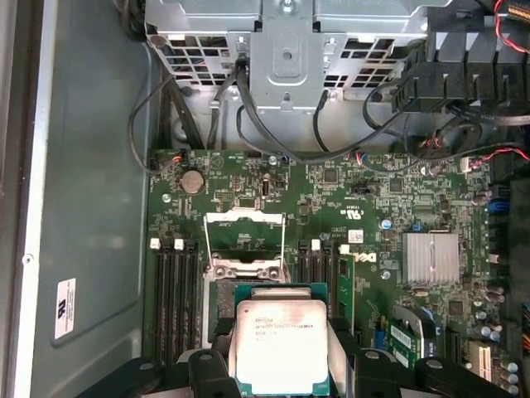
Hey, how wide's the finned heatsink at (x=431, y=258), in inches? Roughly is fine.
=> The finned heatsink at (x=431, y=258): about 2 inches.
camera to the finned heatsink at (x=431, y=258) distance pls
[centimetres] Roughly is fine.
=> Depth: 28 centimetres.
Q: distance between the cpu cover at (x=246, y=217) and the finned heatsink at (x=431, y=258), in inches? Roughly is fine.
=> I'd say 6 inches.
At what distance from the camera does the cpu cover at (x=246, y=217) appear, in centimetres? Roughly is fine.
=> 29 centimetres.
